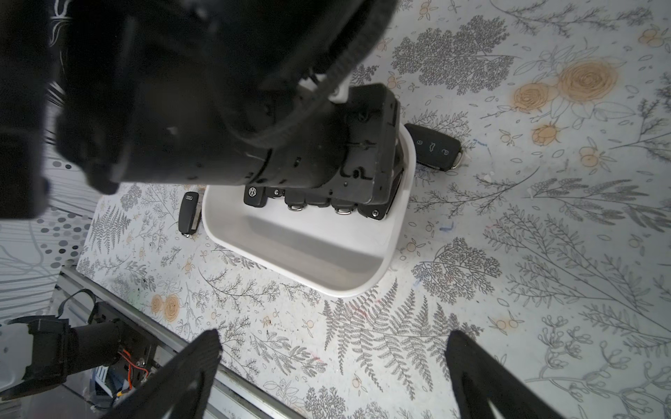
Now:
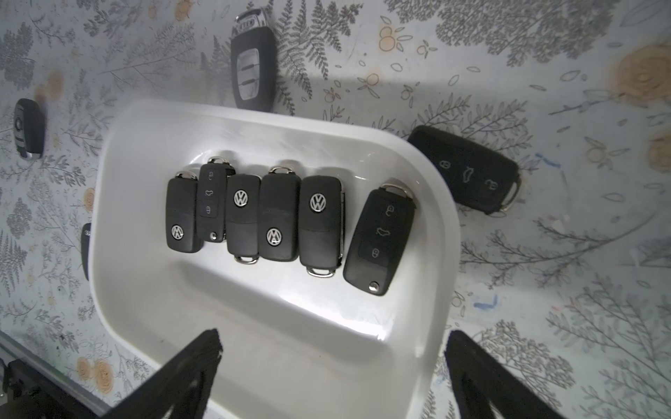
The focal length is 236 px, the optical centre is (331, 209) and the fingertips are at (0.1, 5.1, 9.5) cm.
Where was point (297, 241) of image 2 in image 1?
[332, 189]
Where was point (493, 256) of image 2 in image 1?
[451, 198]
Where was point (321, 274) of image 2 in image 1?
[344, 212]
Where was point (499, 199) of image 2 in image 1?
[450, 161]
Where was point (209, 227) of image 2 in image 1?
[274, 186]
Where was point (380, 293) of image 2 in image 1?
[379, 218]
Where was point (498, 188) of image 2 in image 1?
[449, 154]
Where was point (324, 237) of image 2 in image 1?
[347, 182]
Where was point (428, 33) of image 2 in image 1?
[414, 79]
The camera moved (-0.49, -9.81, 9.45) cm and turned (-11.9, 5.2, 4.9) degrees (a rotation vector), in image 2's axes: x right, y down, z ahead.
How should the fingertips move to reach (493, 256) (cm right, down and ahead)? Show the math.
In image 1: (451, 198)
Lens distortion: small
Corrected for the turn = (451, 198) rotated by (11.9, -5.2, -4.9) degrees = (425, 140)
Shift in y = 140 - 256 = -116 px
Pixels from centre = 140 - 209 = -69 px
Depth = (focal length * move down - pixels from centre * move ahead) / shift = (236 * (-9.81) - (-69) * 9.45) / (-116) = (-2315.16 - (-652.05)) / (-116) = -1663.11 / (-116) = 14.3 cm
Right of the camera ~ 9.8 cm
Down from the camera ~ 2.7 cm
From the fingertips = (right, down, depth) - fingertips = (9.8, 2.7, 14.3) - (0.1, 5.1, 9.5) = (9.7, -2.4, 4.8) cm
If I closed now, would that point be between the fingertips? no
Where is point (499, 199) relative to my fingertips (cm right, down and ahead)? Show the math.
In image 1: (450, 161)
Lens distortion: small
Corrected for the turn = (450, 161) rotated by (11.9, -5.2, -4.9) degrees = (425, 100)
Shift in y = 100 - 199 = -99 px
Pixels from centre = 100 - 209 = -109 px
Depth = (focal length * move down - pixels from centre * move ahead) / shift = (236 * (-9.81) - (-109) * 9.45) / (-99) = (-2315.16 - (-1030.05)) / (-99) = -1285.11 / (-99) = 13.0 cm
Right of the camera = (x - centre x) * depth / focal length = (499 - 331) * 13.0 / 236 = 9.3 cm
Down from the camera = (y - centre y) * depth / focal length = (199 - 209) * 13.0 / 236 = -0.6 cm
From the fingertips = (right, down, depth) - fingertips = (9.3, -0.6, 13.0) - (0.1, 5.1, 9.5) = (9.2, -5.7, 3.5) cm
If I closed now, would that point be between the fingertips? no
